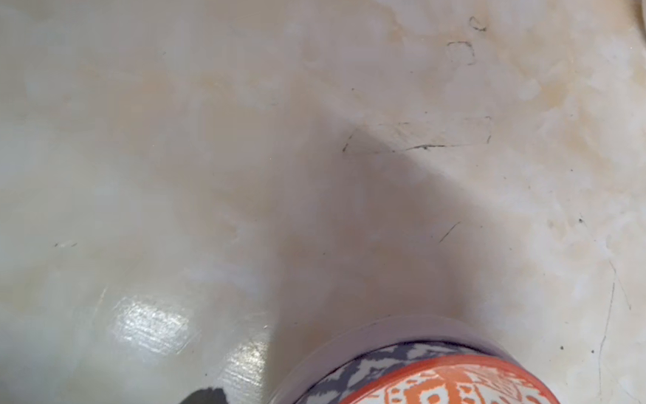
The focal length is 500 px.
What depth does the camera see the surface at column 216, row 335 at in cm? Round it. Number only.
23
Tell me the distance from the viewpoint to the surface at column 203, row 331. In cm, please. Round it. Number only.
23
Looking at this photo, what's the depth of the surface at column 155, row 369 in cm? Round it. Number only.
23
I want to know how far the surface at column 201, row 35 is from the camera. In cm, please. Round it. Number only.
22
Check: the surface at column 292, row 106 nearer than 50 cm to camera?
yes
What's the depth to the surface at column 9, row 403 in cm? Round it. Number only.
23
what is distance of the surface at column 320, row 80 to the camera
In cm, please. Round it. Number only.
22
